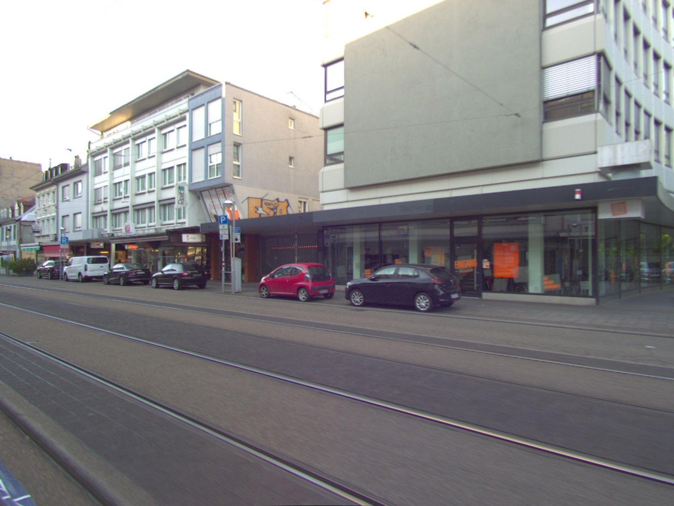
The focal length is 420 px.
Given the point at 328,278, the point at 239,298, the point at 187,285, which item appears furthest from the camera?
the point at 187,285

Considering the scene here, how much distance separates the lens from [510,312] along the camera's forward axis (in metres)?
12.6

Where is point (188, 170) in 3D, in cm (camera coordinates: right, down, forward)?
(-1051, -563, 2927)

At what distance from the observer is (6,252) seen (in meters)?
56.7

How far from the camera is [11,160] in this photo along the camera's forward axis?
7758 centimetres

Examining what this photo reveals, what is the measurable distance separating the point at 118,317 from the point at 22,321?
6.72 ft

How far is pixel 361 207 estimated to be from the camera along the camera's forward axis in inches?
787

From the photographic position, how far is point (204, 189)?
28.7 metres

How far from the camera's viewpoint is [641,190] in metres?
11.6

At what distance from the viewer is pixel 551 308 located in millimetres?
13309

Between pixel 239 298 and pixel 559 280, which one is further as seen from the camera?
pixel 239 298

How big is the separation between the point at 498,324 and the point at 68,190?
47740mm

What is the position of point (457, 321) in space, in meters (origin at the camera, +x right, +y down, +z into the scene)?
(3.15, 1.74, 11.10)

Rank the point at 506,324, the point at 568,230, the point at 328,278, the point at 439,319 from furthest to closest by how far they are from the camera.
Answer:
the point at 568,230 → the point at 328,278 → the point at 439,319 → the point at 506,324

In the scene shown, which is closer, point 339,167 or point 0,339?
point 0,339

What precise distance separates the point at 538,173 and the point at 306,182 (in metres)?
19.9

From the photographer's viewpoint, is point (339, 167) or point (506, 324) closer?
point (506, 324)

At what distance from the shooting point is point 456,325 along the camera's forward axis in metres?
10.4

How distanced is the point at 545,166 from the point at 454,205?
11.0 ft

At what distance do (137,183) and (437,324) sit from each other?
32622 millimetres

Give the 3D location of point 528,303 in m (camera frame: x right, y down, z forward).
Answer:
(6.56, 1.69, 14.72)

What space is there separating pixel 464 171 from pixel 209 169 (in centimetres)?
1772

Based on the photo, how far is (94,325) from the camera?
9086 millimetres
